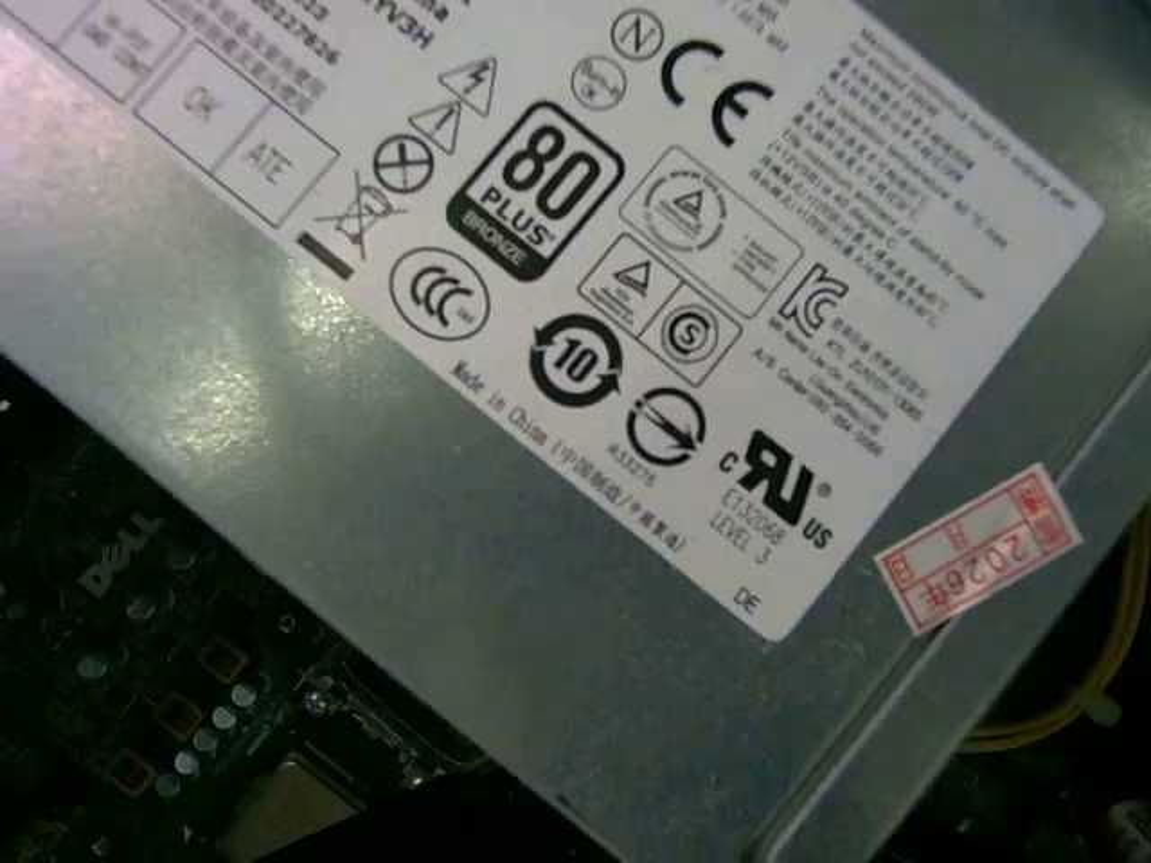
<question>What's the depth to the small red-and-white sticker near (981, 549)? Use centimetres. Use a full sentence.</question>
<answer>The range from the camera to the small red-and-white sticker near (981, 549) is 5.4 cm.</answer>
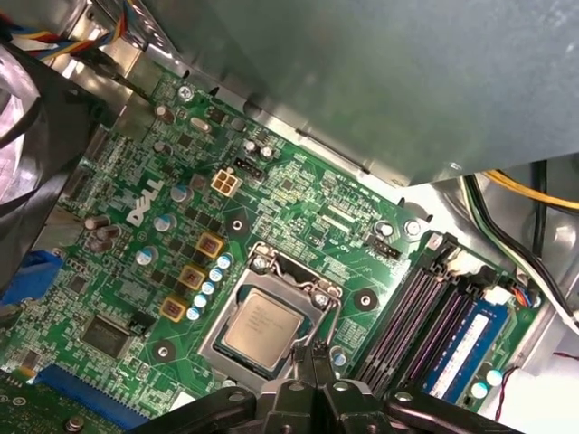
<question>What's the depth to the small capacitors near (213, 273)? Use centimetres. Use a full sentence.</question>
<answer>The range from the camera to the small capacitors near (213, 273) is 17.4 cm.</answer>
